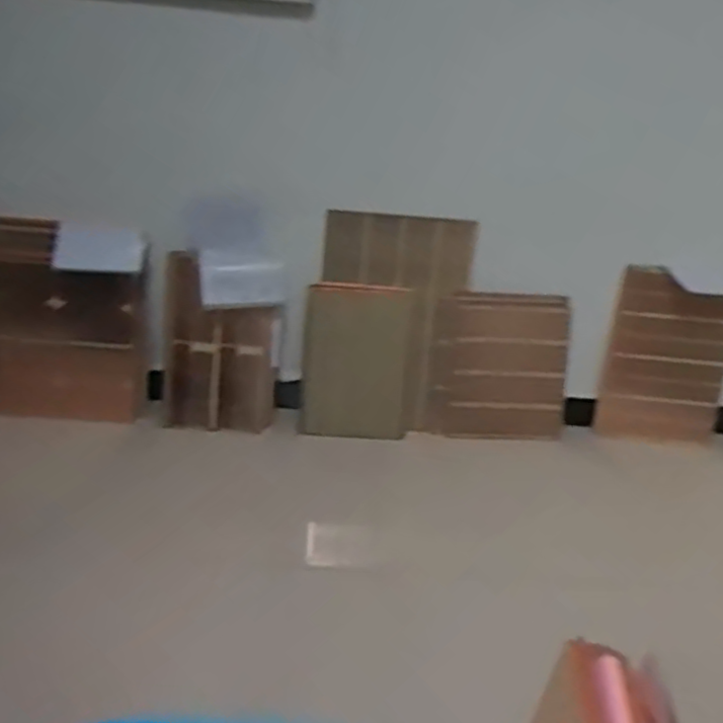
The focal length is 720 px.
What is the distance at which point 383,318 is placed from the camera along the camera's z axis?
180.3cm

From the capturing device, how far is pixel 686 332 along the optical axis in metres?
1.87

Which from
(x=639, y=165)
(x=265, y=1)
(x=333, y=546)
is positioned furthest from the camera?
(x=333, y=546)

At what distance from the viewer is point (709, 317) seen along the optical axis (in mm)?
1858

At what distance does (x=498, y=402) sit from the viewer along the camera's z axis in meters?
1.92

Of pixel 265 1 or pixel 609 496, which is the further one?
pixel 609 496

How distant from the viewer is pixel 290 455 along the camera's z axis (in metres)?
1.89

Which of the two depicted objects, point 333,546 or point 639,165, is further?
point 333,546

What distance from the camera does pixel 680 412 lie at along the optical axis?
6.291 ft

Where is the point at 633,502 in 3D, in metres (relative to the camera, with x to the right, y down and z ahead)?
(0.714, 0.371, 1.889)

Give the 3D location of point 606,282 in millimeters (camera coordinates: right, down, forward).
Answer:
(632, -206, 1860)

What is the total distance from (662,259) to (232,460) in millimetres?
1220

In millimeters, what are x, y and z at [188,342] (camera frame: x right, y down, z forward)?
(-408, -44, 1700)

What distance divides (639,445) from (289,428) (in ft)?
3.06

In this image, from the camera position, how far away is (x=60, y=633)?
2033mm

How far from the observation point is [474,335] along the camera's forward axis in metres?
1.86

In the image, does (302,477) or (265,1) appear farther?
(302,477)

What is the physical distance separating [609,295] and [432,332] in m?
0.47

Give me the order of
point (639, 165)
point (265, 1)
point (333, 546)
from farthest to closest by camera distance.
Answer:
point (333, 546)
point (639, 165)
point (265, 1)

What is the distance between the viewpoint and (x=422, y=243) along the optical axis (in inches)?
68.92

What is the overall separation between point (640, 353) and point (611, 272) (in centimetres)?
23.2

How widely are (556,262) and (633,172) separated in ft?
0.93

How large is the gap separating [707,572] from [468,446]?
659 millimetres
